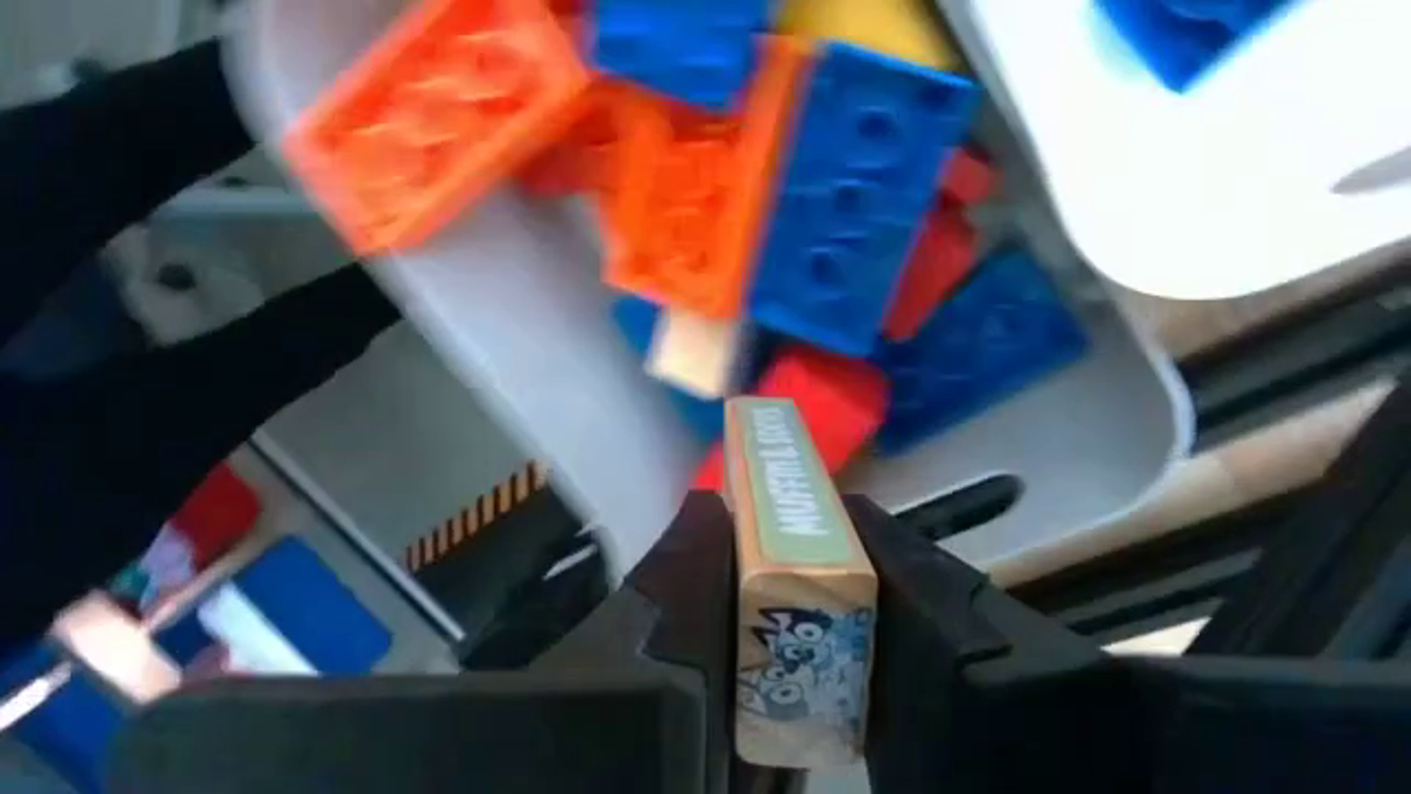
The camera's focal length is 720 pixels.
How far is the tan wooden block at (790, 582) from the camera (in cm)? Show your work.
True size ≈ 1.5 cm
Edge pixels: (736, 585), (875, 579)
Apparent size = √((875 - 736)² + (585 - 579)²) = 139 px
Depth = focal length · true size / apparent size = 720 · 1.5 / 139 = 7.8 cm
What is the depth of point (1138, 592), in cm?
22.7
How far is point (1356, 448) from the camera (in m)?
0.141
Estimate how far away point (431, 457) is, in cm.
169.9
